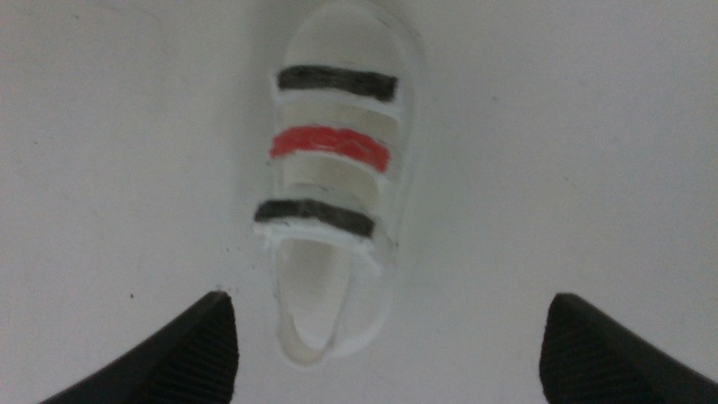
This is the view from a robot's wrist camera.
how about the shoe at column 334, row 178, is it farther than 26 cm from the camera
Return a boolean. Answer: False
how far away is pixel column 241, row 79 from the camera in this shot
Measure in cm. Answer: 20.1
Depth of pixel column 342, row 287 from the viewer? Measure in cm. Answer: 17.0
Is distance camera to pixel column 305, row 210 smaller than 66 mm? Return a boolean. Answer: False
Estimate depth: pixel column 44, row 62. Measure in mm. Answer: 217
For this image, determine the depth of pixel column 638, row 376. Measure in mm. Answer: 82
